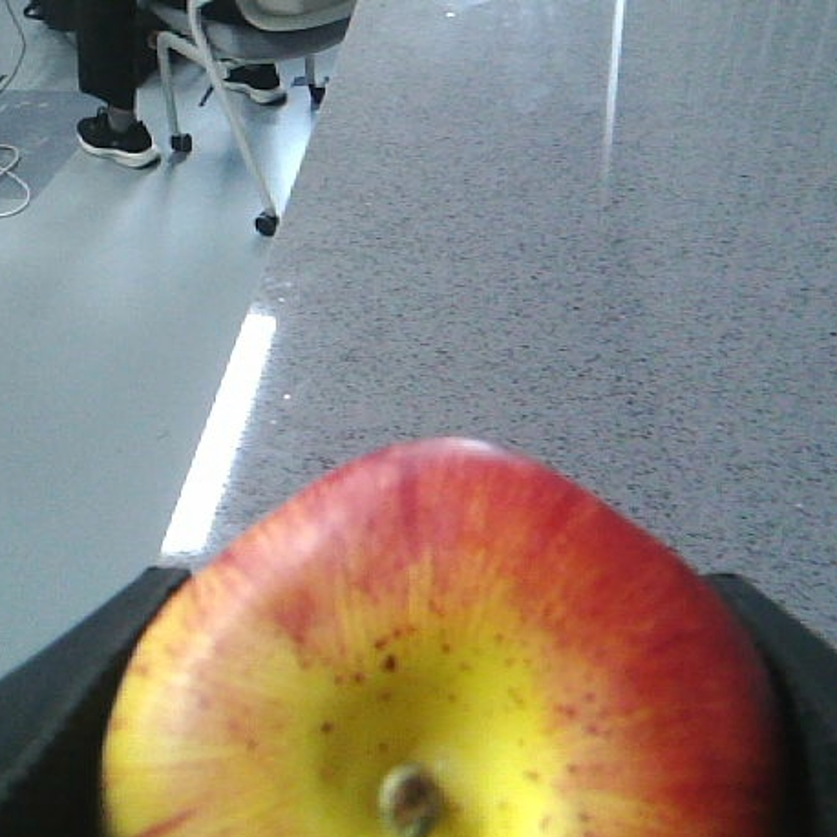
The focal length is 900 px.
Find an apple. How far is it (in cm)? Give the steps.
Pixel: (443, 671)
Endpoints: (132, 657), (759, 657)
Span in pixels = 759 - 132 = 627 px
True span ≈ 6.3 cm
Distance = focal length · true span / span in pixels = 900 · 6.3 / 627 = 9.0 cm
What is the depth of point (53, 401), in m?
1.815
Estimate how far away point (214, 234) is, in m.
2.240
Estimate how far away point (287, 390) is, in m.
0.551
